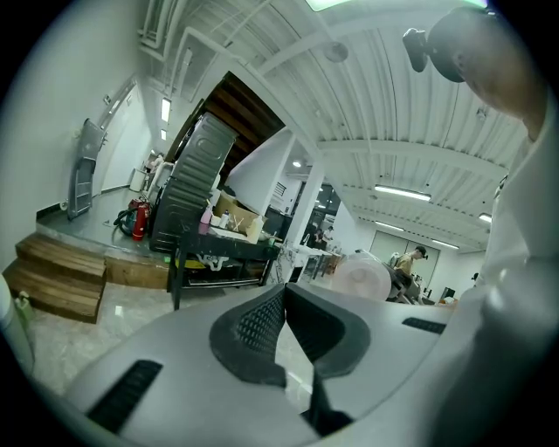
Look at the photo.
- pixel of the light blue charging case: Not in view
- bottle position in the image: (x=362, y=276)
